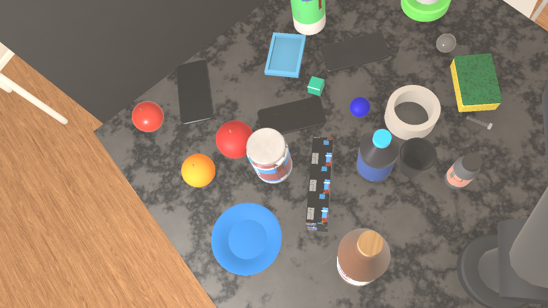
Input: Judge whether the spot at pixel <471, 107> lies more than 470 mm away from the camera.
Output: Yes.
Input: Which would the camera see as farther away: the bottle at <463, 171> or the ball at <359, 107>?
Output: The ball.
Input: Find the distance between the jar at <269, 155> and the camera.
Output: Roughly 748 mm.
